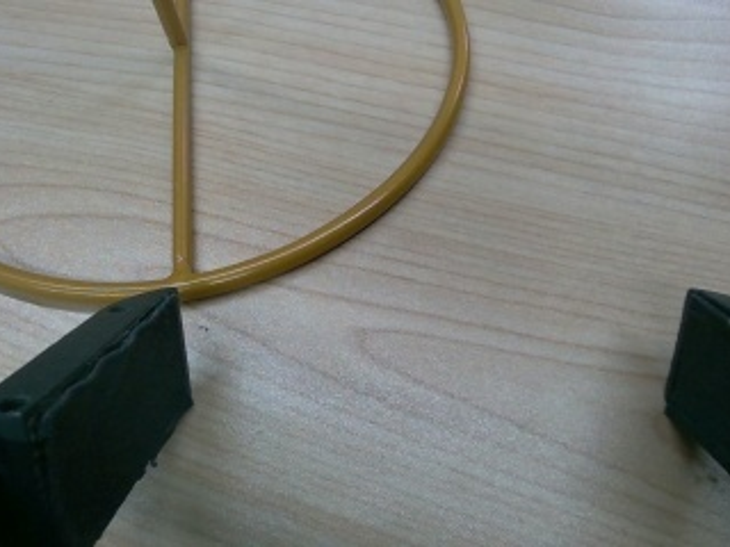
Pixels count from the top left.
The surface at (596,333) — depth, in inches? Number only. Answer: 5.1
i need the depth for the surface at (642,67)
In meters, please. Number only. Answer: 0.173
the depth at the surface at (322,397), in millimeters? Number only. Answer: 125
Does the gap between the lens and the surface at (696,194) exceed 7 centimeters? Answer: Yes
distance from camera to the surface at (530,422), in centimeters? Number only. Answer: 12.0
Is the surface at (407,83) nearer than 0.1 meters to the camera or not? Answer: No
